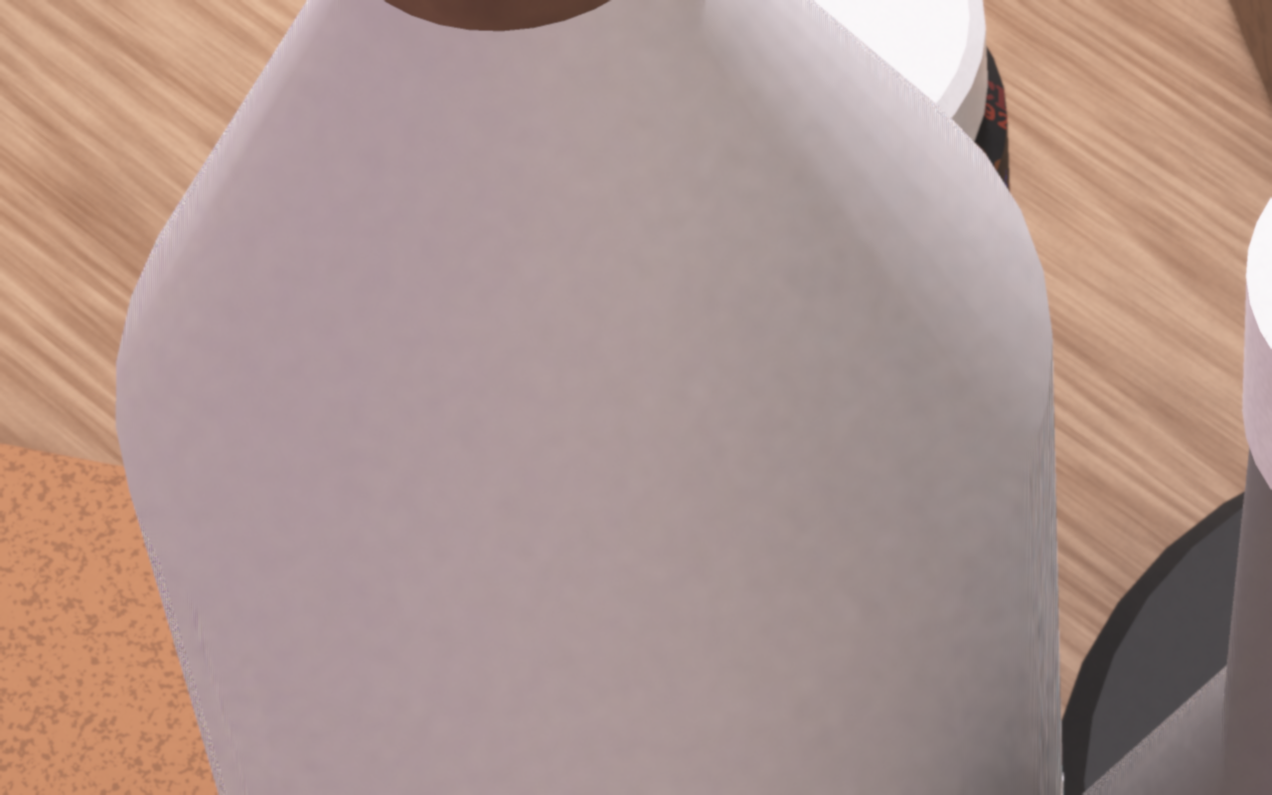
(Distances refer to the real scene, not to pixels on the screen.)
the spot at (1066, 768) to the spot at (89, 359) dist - 0.176 meters
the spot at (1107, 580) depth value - 0.701 meters
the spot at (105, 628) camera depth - 0.633 meters
